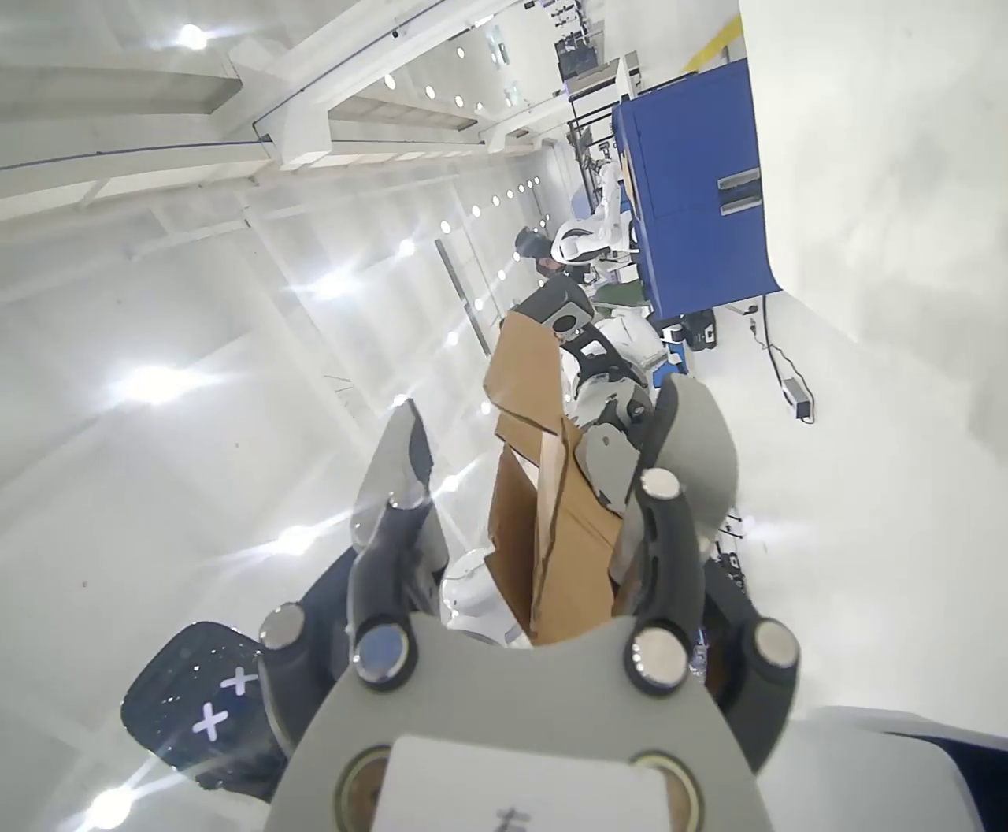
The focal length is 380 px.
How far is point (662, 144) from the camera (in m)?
0.997
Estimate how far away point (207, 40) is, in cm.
328.2
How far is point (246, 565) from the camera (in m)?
3.267
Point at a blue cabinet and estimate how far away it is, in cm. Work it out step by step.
Pixel: (693, 197)
Opposite edges: (677, 80), (718, 306)
Apparent size = sqrt((718 - 677)**2 + (306 - 80)**2) = 230 px
Physical size ~ 61.3 cm
Distance from the camera = focal length * physical size / apparent size = 380 * 61.3 / 230 = 101.3 cm
